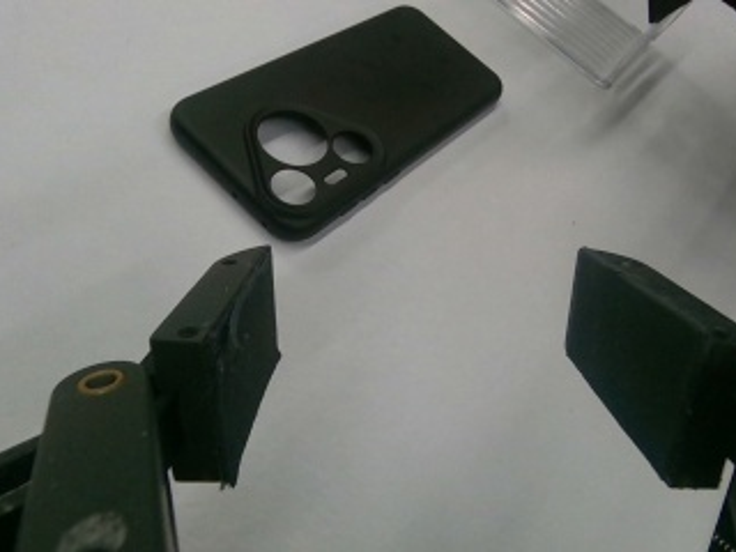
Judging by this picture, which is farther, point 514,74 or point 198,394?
point 514,74

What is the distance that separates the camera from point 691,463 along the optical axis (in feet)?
0.251

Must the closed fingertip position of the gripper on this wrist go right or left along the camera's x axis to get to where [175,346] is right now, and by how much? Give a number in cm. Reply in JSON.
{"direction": "left", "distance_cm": 3.8}

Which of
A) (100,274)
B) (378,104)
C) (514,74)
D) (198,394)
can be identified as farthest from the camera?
(514,74)

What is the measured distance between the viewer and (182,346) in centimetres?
7.1

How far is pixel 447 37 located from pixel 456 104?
0.052 m

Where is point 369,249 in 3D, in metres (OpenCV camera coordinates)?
(0.001, -0.011, 0.204)

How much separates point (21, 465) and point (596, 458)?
18.8 centimetres

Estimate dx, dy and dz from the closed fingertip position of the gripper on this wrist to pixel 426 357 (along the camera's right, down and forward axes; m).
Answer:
(0.011, 0.029, 0.077)

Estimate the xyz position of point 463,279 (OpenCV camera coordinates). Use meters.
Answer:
(0.040, 0.001, 0.211)

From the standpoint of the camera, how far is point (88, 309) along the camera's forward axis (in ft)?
0.530

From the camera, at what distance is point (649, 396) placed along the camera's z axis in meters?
0.083

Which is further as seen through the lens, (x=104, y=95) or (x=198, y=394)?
(x=104, y=95)

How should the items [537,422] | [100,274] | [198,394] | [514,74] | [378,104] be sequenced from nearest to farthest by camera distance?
[198,394], [100,274], [537,422], [378,104], [514,74]

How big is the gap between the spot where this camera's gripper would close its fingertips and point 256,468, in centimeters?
8.4

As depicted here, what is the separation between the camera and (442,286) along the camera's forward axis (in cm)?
20.6

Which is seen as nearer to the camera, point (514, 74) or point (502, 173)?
point (502, 173)

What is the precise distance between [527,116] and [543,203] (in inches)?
2.40

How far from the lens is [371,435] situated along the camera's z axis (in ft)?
0.553

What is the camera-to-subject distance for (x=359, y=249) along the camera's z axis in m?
0.203

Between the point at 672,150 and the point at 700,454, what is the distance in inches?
11.28

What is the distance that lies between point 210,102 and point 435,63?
0.400 feet

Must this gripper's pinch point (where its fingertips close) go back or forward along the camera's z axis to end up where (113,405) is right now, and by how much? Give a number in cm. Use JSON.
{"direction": "back", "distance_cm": 4.6}

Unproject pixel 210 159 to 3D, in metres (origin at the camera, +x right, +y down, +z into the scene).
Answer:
(-0.061, -0.045, 0.193)

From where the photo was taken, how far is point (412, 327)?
7.59 inches

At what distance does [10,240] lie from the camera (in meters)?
0.165

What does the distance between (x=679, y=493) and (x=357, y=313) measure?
0.144 m
